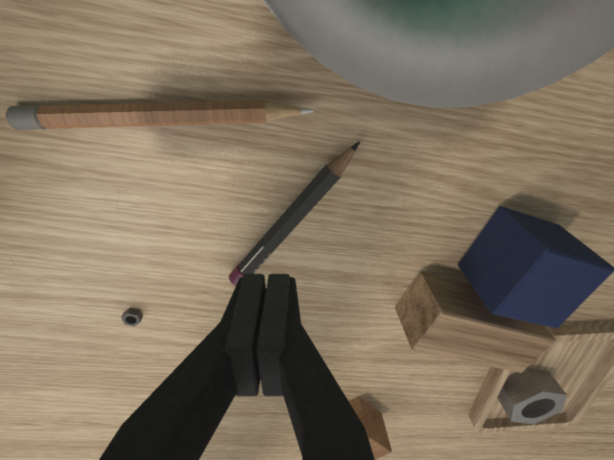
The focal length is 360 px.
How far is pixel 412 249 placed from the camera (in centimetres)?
20.6

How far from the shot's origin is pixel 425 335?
0.194 meters

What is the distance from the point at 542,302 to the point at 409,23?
0.472 feet

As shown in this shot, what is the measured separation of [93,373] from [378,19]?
0.265 meters

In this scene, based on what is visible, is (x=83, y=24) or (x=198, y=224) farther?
(x=198, y=224)

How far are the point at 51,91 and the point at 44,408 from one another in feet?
0.753

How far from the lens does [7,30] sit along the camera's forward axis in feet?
0.440

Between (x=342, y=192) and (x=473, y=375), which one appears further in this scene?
(x=473, y=375)

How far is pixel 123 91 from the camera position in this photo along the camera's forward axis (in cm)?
14.9

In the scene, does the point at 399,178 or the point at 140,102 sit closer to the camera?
the point at 140,102

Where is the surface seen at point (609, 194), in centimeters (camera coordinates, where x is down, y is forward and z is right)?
(-2.0, 19.7, 16.6)

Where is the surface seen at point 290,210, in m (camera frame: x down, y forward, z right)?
(-0.010, 0.177, -0.008)

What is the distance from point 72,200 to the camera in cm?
17.3

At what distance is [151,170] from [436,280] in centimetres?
16.7

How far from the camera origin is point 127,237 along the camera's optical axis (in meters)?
0.186

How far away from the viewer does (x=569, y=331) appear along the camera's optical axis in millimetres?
245

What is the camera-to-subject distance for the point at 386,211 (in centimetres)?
19.1

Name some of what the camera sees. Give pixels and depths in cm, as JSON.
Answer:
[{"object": "tray", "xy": [565, 365], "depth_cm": 27.5}, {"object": "cube", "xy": [531, 268], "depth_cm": 16.5}, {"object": "block", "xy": [466, 326], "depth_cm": 19.3}, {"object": "pencil", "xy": [294, 215], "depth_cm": 17.6}, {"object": "nut", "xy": [133, 319], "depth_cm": 21.5}]
